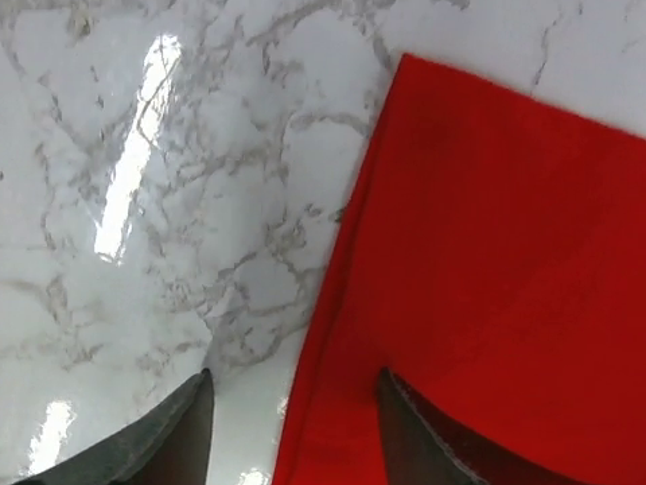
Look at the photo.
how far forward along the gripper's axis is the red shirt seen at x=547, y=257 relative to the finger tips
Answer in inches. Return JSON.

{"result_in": 0.6}

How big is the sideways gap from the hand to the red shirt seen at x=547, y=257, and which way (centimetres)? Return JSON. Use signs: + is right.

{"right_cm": 6.4}

